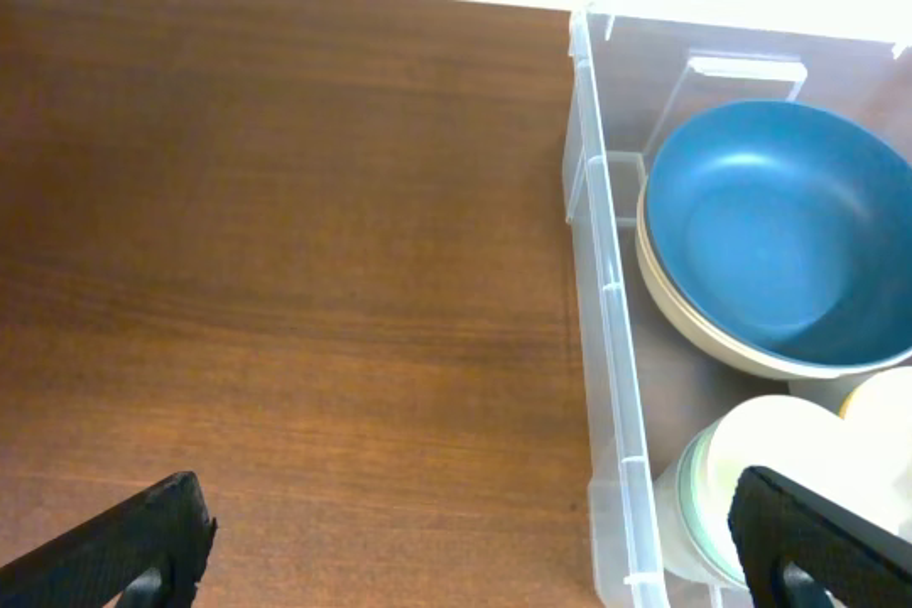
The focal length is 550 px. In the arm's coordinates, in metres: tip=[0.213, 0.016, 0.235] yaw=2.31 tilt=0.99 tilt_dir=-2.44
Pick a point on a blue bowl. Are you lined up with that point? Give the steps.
Blue bowl: at (803, 244)
Going straight down, the gripper lands at: (449, 586)
Gap right in the picture ≈ 0.255 m
Gap up in the picture ≈ 0.228 m
Picture right, in the arm's axes = (cos(yaw), sin(yaw)) = (cos(2.31), sin(2.31)) = (-0.674, 0.739)
Picture up, in the arm's axes = (-sin(yaw), cos(yaw)) = (-0.739, -0.674)
Move = gap right × picture right + gap up × picture up = 0.255 × (-0.674, 0.739) + 0.228 × (-0.739, -0.674) = (-0.340, 0.035) m
Goal = tip + move = (0.213, 0.016) + (-0.340, 0.035) = (-0.127, 0.051) m
Length of the move = √((-0.340)² + 0.035²) = 0.342 m
Lined up (within 0.02 m)? 0.342 ≥ 0.02, so no
